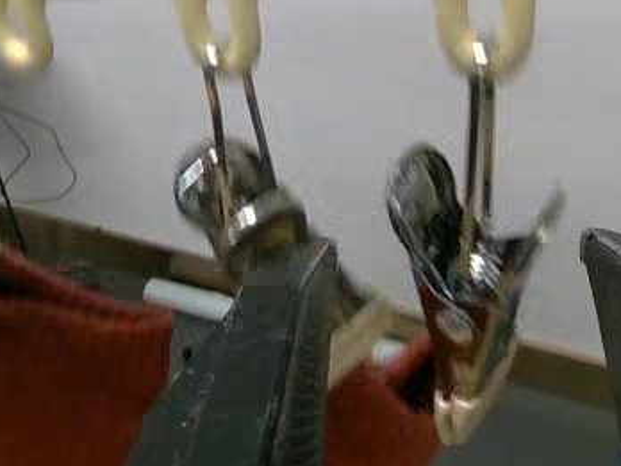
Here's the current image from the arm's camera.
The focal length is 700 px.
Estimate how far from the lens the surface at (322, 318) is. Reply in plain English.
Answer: It's about 3.4 inches away.
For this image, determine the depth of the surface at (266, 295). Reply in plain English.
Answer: Around 3.3 inches.
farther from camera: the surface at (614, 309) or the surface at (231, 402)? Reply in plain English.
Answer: The more distant is the surface at (614, 309).
